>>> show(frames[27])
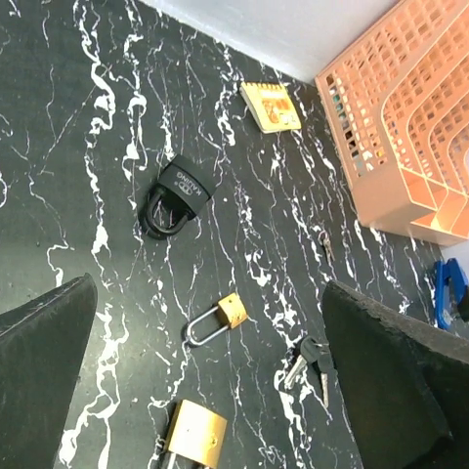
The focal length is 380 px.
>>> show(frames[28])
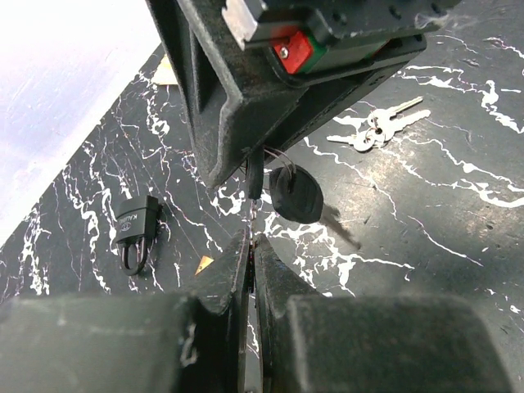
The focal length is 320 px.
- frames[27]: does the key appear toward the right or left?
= right
